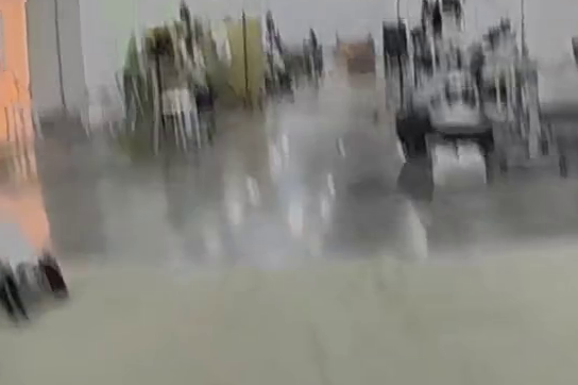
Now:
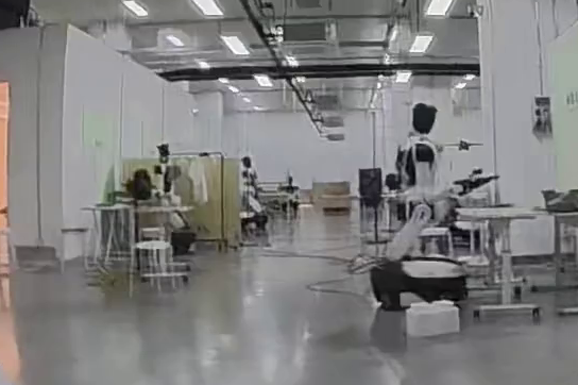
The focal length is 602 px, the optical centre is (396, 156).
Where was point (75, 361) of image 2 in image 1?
[103, 221]
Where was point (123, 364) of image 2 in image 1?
[151, 221]
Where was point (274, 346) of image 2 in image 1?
[300, 197]
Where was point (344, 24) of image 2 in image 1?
out of view
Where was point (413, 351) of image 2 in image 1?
[440, 200]
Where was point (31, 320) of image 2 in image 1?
[58, 187]
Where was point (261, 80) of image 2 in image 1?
out of view
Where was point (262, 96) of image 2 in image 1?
out of view
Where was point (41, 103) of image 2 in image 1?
out of view
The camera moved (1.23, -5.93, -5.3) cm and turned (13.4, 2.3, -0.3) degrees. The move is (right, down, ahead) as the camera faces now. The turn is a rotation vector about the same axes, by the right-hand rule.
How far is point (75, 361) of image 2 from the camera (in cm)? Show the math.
In image 1: (103, 221)
Lens distortion: too large to triangulate
Depth by eye ≈ 308.0 cm
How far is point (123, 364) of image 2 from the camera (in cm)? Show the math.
In image 1: (151, 221)
Lens distortion: too large to triangulate
Depth by eye ≈ 309.0 cm
